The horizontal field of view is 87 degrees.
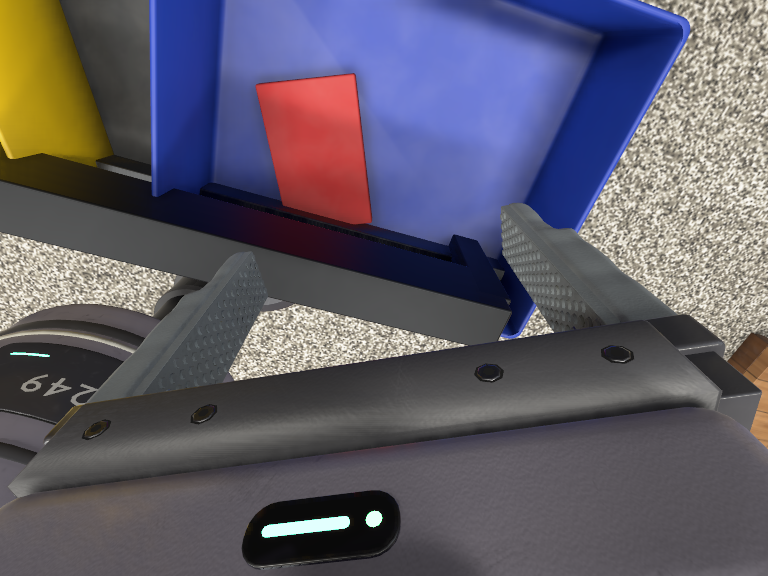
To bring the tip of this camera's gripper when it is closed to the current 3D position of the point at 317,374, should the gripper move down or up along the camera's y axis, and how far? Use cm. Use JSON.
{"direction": "down", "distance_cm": 3.2}

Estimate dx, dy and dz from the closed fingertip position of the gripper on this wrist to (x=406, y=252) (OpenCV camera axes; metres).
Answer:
(0.022, -0.015, 0.174)

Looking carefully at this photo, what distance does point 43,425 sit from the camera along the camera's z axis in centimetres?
34.4

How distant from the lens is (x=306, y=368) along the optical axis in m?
1.623

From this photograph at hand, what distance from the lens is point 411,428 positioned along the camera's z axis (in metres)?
0.061

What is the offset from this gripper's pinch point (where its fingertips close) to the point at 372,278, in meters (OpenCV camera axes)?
(-0.006, 0.009, 0.115)

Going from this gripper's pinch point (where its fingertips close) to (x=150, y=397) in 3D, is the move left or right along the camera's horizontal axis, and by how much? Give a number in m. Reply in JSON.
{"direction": "left", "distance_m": 0.043}

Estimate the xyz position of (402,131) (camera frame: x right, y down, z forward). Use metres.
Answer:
(0.018, -0.151, 0.393)

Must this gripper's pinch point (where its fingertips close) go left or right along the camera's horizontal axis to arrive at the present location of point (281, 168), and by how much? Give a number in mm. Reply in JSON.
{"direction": "left", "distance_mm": 98}

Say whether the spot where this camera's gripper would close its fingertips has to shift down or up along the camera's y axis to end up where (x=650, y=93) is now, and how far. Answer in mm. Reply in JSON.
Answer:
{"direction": "up", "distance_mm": 115}

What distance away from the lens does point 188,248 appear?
0.290 meters

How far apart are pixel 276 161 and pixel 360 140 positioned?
8.5cm

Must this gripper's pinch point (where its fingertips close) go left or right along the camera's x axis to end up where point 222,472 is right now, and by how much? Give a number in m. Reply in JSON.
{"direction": "left", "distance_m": 0.021}

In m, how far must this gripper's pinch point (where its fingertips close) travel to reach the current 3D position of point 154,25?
0.218

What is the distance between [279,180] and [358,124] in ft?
0.315

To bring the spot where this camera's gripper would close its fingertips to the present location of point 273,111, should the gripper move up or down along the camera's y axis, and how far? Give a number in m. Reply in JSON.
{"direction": "up", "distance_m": 0.146}

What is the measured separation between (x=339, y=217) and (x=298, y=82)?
0.129 meters

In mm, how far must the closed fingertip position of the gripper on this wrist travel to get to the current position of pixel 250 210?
198

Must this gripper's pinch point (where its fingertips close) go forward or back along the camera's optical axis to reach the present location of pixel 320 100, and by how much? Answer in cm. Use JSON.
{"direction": "forward", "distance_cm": 18.3}

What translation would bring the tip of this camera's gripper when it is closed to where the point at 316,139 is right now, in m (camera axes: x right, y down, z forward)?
(-0.061, -0.125, 0.200)
